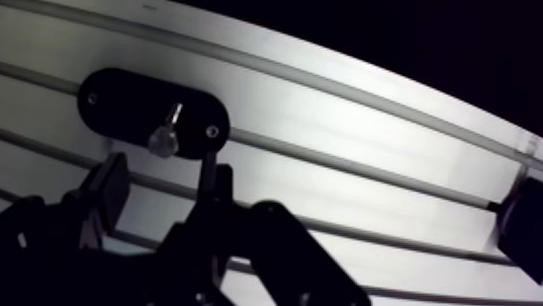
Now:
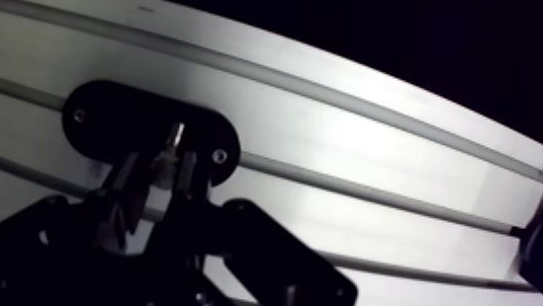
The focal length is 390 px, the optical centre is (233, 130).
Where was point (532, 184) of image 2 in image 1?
[506, 162]
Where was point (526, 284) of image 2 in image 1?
[504, 257]
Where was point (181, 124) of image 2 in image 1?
[179, 104]
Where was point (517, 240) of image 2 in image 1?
[493, 215]
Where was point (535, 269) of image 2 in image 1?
[512, 242]
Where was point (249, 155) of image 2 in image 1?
[238, 130]
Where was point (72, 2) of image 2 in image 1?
[85, 1]
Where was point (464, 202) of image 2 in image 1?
[438, 176]
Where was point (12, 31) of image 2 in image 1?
[32, 27]
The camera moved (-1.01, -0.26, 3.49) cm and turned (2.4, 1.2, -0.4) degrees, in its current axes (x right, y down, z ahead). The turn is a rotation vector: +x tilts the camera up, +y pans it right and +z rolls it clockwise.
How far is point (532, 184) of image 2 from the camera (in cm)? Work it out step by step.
Same point in image 1: (506, 162)
Lens distortion: too large to triangulate
Depth by eye ≈ 24.2 cm
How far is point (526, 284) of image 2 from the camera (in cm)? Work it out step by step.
Same point in image 1: (504, 257)
Lens distortion: too large to triangulate
Depth by eye ≈ 26.8 cm
